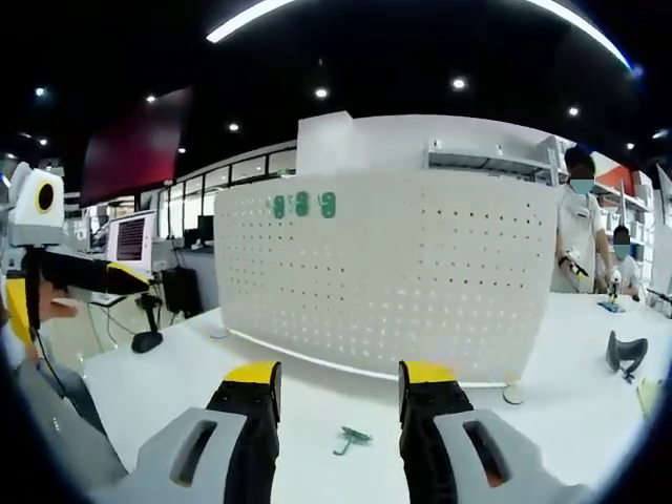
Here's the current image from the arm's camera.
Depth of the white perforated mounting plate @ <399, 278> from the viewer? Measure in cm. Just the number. 34.4
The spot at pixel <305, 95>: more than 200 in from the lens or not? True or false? false
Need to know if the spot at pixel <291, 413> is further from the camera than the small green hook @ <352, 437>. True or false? true
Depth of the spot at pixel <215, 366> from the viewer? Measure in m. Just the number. 0.371
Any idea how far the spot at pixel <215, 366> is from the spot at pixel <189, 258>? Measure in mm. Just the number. 2383
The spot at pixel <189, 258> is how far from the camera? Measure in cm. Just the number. 219.8
